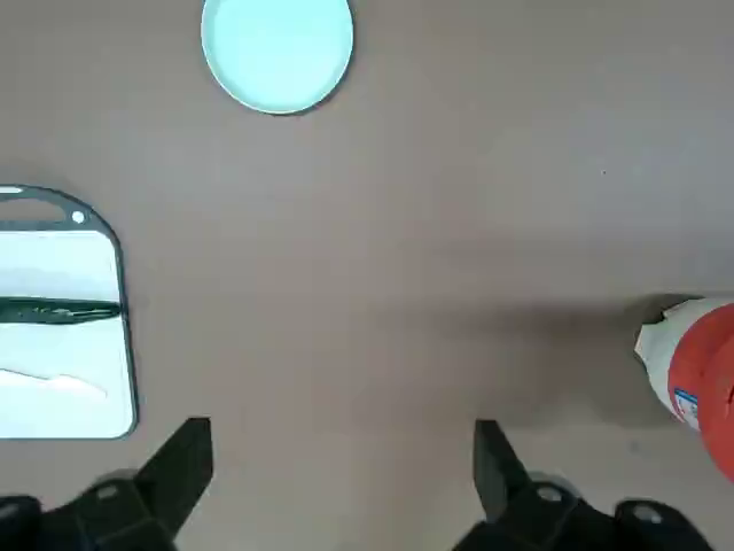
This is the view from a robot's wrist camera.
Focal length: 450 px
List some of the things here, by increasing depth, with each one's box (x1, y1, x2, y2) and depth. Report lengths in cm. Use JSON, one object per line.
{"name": "light blue plate", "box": [201, 0, 353, 114], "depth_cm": 55.4}
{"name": "white knife", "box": [0, 368, 107, 401], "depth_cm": 63.6}
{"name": "white cutting board", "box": [0, 224, 135, 439], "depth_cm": 63.6}

